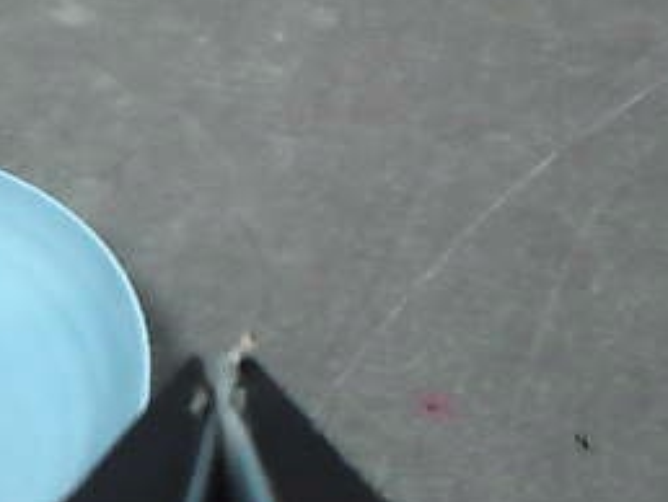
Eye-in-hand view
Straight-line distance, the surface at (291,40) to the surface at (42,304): 18.8 cm.
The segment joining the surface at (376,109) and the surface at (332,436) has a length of 15.8 cm.
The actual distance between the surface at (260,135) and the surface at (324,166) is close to 2.7 cm.
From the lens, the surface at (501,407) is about 30.7 cm away.
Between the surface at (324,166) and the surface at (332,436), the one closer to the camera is the surface at (332,436).
